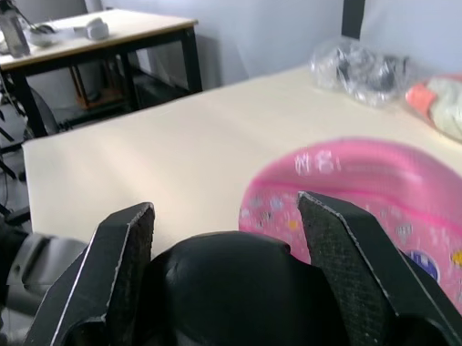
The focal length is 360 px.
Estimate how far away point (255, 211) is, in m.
0.259
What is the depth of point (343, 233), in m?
0.070
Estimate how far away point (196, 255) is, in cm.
8.0
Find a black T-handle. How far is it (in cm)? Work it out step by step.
Pixel: (241, 312)
Opposite edges: (154, 320), (341, 320)
Span in pixels = 341 - 154 = 187 px
Physical span ≈ 3.8 cm
Depth = focal length × physical span / span in pixels = 360 × 3.8 / 187 = 7.3 cm
